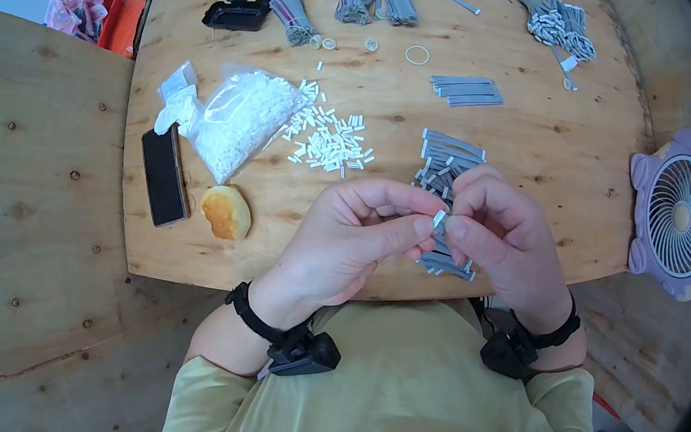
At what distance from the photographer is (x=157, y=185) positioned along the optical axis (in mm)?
369

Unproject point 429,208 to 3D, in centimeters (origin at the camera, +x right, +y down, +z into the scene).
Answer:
(5.5, -0.5, 17.6)

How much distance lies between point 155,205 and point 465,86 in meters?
0.50

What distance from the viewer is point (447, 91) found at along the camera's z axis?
32.8 centimetres

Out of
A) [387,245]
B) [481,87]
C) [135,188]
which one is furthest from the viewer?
[135,188]

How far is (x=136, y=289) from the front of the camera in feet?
1.41

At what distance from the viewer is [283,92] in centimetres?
32.5

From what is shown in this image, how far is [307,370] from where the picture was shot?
20.9 cm

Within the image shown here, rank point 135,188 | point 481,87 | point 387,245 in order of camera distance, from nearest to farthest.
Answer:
point 387,245
point 481,87
point 135,188

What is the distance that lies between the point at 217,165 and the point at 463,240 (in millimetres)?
309

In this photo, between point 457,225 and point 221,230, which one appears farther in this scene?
point 221,230

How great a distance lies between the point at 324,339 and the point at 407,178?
0.22 m

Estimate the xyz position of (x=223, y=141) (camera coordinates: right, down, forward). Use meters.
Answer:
(-0.155, -0.095, 0.325)

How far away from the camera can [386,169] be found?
34.9 centimetres

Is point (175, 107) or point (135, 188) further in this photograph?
point (135, 188)

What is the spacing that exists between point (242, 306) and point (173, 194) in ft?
0.84

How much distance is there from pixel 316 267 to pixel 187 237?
0.31m

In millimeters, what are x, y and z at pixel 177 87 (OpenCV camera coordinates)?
(-266, -209, 356)

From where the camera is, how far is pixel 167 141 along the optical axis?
0.36 m

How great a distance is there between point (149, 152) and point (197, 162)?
0.319 ft

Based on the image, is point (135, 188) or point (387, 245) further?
point (135, 188)

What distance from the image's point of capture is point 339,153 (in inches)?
13.80

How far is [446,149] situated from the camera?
33.3 cm
